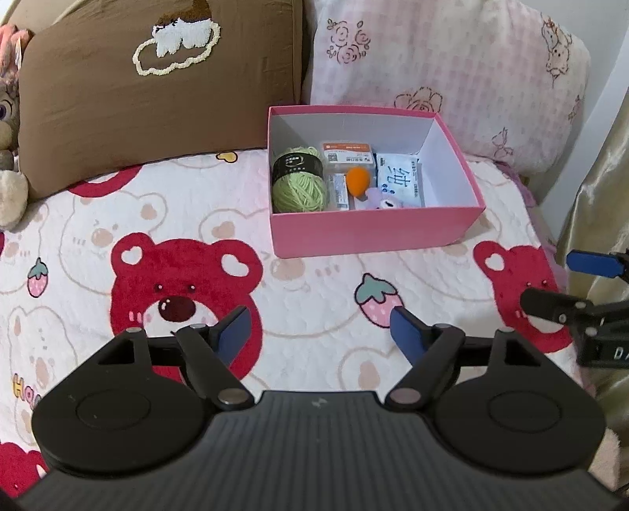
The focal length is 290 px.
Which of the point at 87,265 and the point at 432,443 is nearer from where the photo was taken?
the point at 432,443

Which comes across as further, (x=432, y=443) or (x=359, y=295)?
(x=359, y=295)

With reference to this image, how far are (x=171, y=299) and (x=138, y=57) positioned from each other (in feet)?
1.203

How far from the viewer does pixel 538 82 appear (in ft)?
1.123

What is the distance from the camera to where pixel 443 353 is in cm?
8.1

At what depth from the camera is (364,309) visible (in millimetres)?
405

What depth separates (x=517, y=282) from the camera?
1.433 feet

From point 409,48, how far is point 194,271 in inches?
18.85

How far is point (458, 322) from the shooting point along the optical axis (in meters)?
0.403

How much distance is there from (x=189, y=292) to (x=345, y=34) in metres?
0.441

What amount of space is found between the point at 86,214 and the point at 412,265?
0.562m

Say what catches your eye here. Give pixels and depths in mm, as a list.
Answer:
- tissue pack (399, 179): 479 mm
- orange toy (359, 180): 445 mm
- pink box (374, 232): 383 mm

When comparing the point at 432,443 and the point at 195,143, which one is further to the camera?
the point at 195,143

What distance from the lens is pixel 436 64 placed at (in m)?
0.392

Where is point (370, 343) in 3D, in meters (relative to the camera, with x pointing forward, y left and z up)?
(0.383, -0.074, -0.120)

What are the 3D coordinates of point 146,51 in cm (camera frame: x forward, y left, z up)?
(30.2, 24.7, 29.6)

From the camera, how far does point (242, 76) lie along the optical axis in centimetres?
37.6

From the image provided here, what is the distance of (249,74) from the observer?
37.7 centimetres
